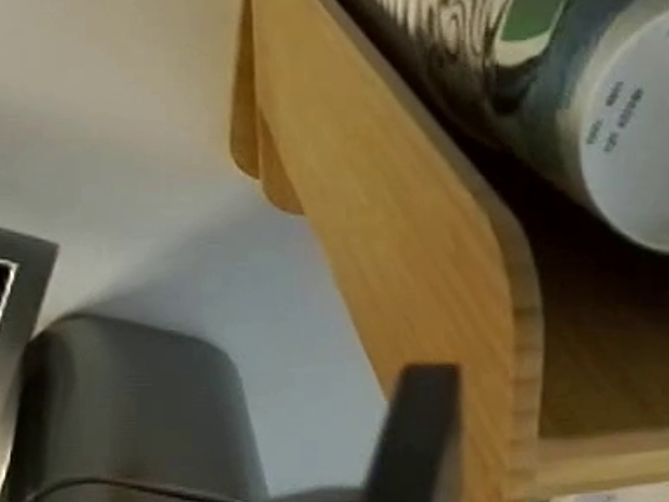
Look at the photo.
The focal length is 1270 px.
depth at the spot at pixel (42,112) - 69 cm
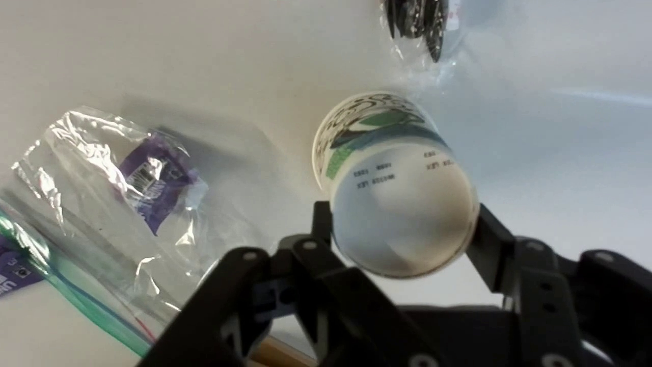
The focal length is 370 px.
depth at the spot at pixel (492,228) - 14 cm
